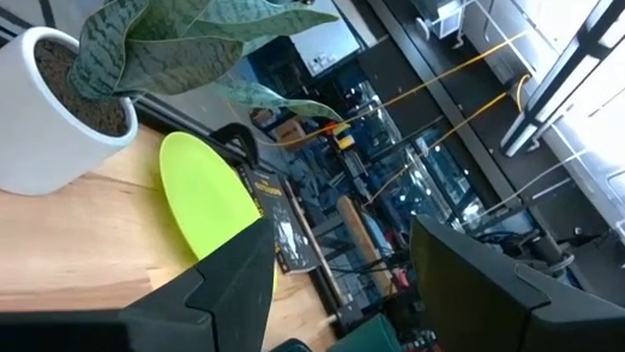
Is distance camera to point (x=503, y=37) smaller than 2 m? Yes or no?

No.

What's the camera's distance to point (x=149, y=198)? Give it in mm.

Looks like 403 mm.

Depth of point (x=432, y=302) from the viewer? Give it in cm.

I'd estimate 9.1 cm.

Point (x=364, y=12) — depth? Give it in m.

Its depth is about 4.530 m.

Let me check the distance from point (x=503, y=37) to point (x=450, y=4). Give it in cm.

Roughly 66.8 cm.

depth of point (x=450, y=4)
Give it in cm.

400.0 cm from the camera.

